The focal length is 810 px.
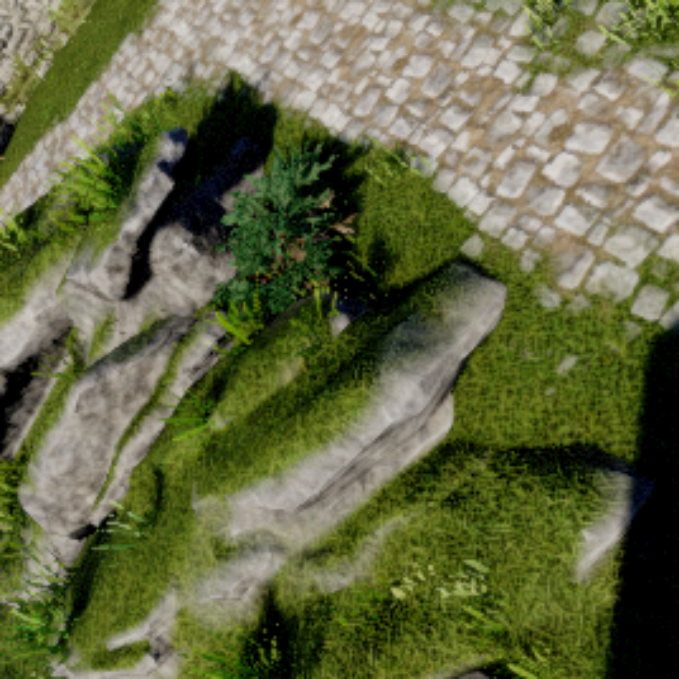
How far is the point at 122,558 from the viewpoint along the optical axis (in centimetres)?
857

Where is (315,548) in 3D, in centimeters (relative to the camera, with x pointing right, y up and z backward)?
(-19, -179, -687)

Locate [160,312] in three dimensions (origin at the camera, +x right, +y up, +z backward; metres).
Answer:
(-2.16, 0.31, -10.01)

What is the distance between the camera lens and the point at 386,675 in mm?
5916

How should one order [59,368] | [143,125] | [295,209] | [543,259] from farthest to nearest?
[59,368]
[143,125]
[295,209]
[543,259]

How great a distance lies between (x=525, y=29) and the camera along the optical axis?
7882 millimetres

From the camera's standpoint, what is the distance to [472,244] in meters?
7.50

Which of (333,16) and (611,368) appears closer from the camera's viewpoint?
(611,368)

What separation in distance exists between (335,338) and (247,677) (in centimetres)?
296

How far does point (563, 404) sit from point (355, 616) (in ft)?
7.71

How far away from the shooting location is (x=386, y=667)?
5949 mm

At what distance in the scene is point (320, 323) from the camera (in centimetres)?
741

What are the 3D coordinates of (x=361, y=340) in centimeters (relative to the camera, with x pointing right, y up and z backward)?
(20, -2, -706)

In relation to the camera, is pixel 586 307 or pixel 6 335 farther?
pixel 6 335

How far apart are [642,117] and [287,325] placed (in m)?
3.67

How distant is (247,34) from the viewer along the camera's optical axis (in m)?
12.4

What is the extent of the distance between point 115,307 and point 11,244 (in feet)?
9.11

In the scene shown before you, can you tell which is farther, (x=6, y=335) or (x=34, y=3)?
(x=34, y=3)

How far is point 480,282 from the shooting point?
7.09 metres

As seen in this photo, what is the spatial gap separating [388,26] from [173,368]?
4.85 m

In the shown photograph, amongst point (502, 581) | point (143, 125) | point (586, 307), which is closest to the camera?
point (502, 581)

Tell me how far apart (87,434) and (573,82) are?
6.33 meters

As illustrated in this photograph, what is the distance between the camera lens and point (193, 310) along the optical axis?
994 cm
